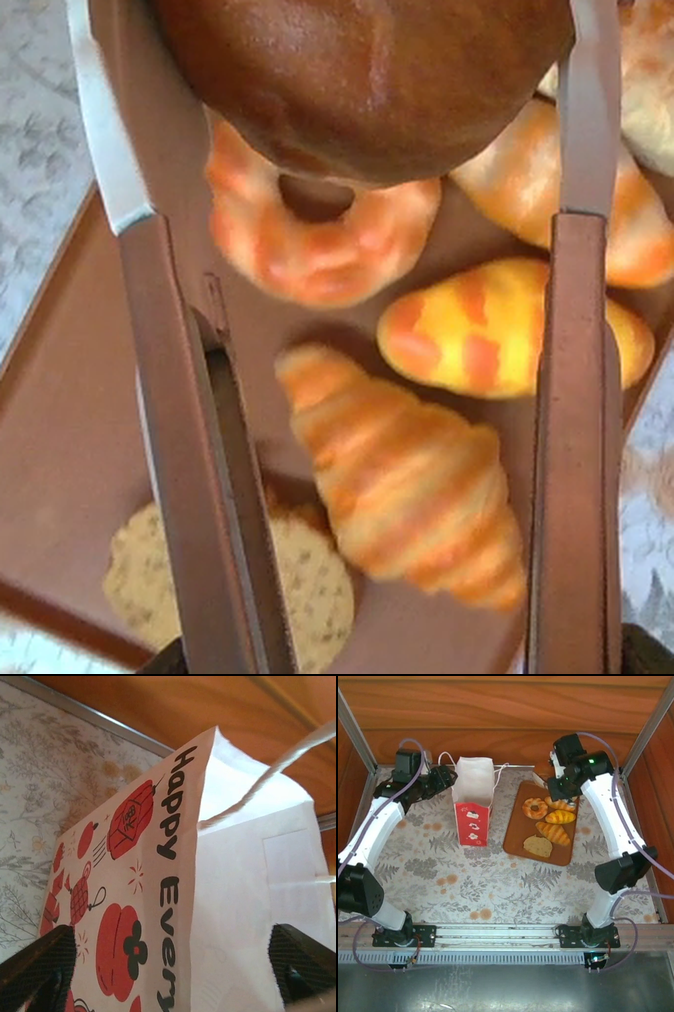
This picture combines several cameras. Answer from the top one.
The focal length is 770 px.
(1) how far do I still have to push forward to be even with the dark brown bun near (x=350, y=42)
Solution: 0.058 meters or so.
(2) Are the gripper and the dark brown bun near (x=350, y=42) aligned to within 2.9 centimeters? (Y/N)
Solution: N
